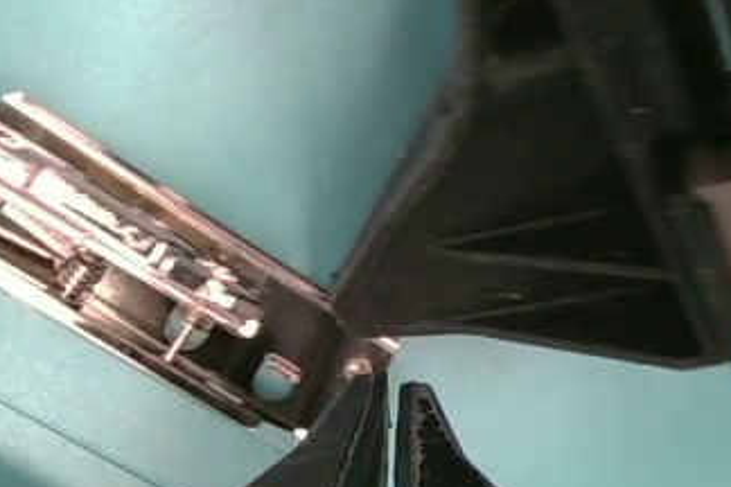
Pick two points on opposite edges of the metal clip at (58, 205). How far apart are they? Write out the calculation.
Actual size: about 3.5 cm
Edge pixels: (7, 292), (95, 142)
Size in pixels = sqrt((95 - 7)^2 + (292 - 142)^2) = 174 px
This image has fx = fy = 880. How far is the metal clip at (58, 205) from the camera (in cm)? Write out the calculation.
Distance from the camera = focal length * actual size / size in pixels = 880 * 3.5 / 174 = 17.7 cm
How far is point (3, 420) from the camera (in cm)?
18.3
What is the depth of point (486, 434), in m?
0.204
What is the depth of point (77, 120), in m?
0.178
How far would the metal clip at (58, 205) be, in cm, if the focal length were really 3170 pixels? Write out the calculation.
Distance from the camera = focal length * actual size / size in pixels = 3170 * 3.5 / 174 = 63.8 cm
